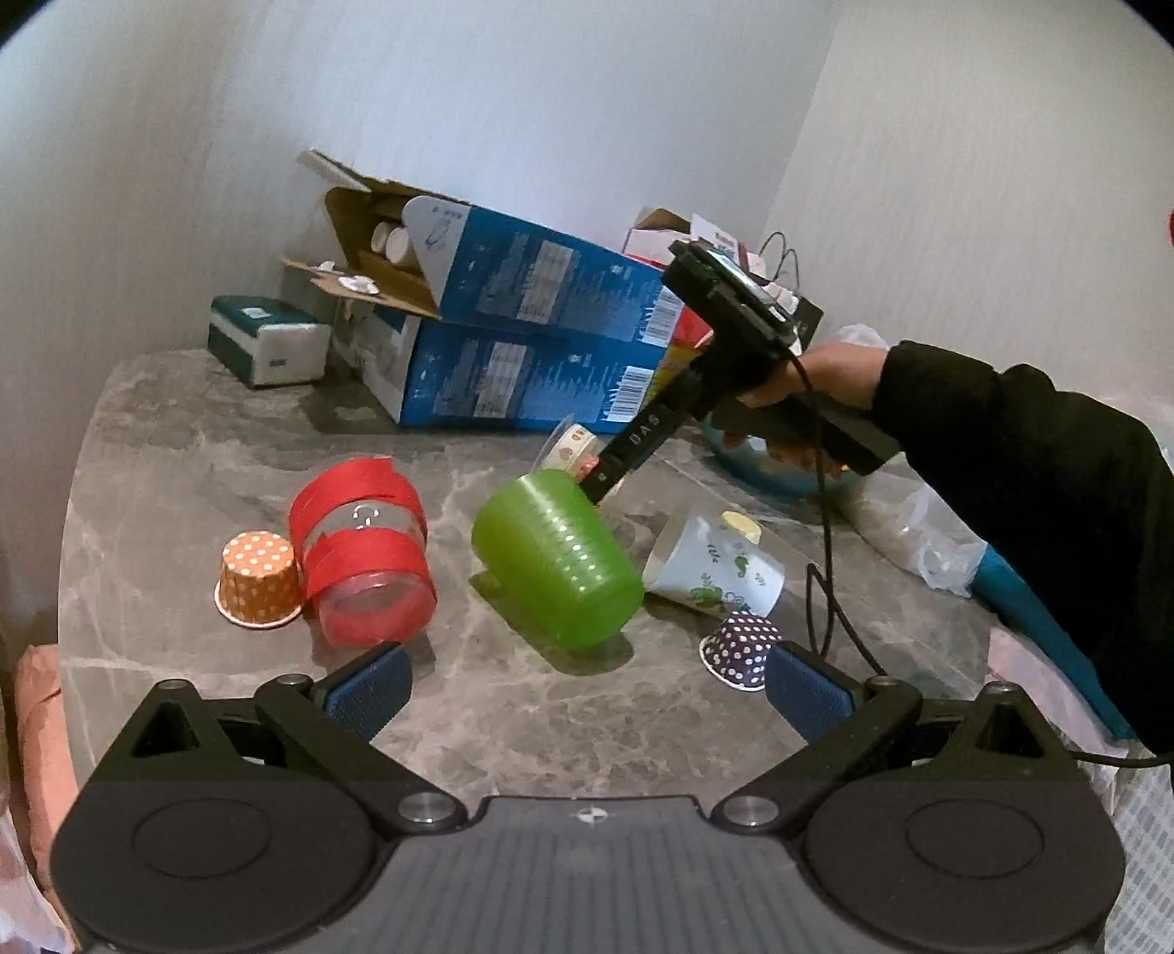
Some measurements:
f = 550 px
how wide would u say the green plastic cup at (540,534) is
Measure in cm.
To fit around the green plastic cup at (540,534), the fingers should spread 6.2 centimetres.
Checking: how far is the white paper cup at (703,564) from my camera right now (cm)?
The depth of the white paper cup at (703,564) is 33.3 centimetres.
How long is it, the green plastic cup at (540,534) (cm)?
The real-world length of the green plastic cup at (540,534) comes to approximately 9.7 centimetres.
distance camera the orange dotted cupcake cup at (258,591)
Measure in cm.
From the lens, the orange dotted cupcake cup at (258,591) is about 21.4 centimetres away.
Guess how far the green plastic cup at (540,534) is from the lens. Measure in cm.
As far as I can tell, the green plastic cup at (540,534) is 27.6 centimetres from the camera.
